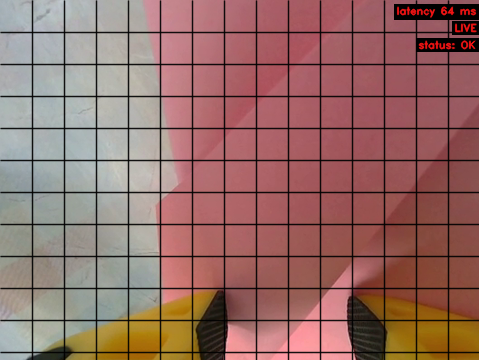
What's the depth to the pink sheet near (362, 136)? Approximately 64 mm
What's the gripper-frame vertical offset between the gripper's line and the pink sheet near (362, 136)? 50 mm up
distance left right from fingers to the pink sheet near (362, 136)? 12 mm to the right
